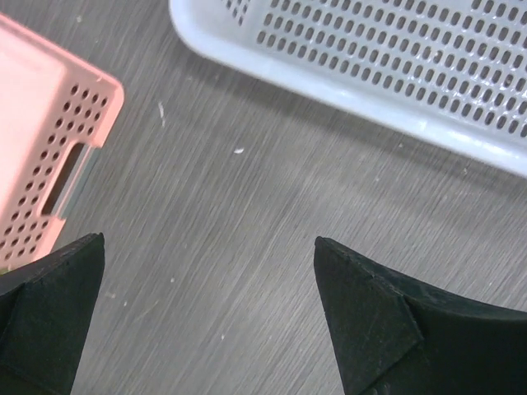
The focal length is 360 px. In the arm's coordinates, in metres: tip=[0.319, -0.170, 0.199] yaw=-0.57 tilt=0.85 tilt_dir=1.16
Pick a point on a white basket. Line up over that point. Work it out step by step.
White basket: at (443, 70)
Where the gripper would land: (246, 211)
Gap right in the image ≈ 0.164 m
Gap up in the image ≈ 0.120 m
Image right, in the arm's axes = (cos(yaw), sin(yaw)) = (cos(-0.57), sin(-0.57)) = (0.842, -0.540)
Image up, in the arm's axes = (-sin(yaw), cos(yaw)) = (0.540, 0.842)
Move = gap right × image right + gap up × image up = 0.164 × (0.842, -0.540) + 0.120 × (0.540, 0.842) = (0.203, 0.012) m
New position = tip + move = (0.319, -0.170) + (0.203, 0.012) = (0.522, -0.158) m
Length of the move = √(0.203² + 0.012²) = 0.203 m
Lined up to begin with (within 0.02 m)? 0.203 ≥ 0.02, so no
